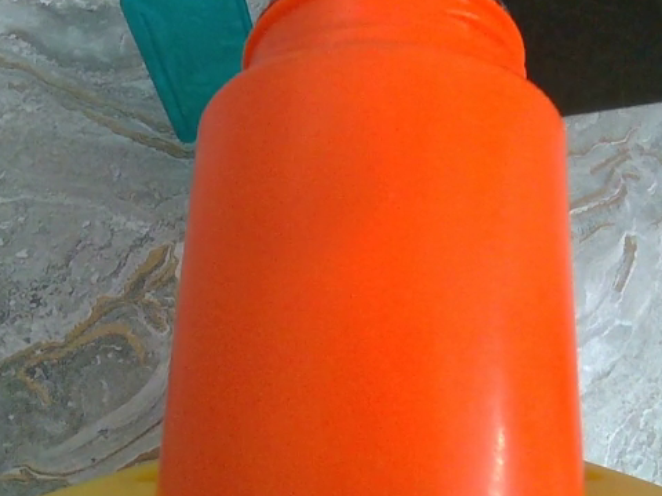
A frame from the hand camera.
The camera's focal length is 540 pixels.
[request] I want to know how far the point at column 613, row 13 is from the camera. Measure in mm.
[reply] about 101 mm
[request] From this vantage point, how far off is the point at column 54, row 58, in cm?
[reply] about 16.2 cm
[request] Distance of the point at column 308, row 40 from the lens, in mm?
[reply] about 68 mm
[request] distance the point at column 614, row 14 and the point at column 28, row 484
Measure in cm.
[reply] about 16.6 cm
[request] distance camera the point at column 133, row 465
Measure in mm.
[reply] about 138 mm
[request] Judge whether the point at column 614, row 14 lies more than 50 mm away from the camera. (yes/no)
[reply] yes
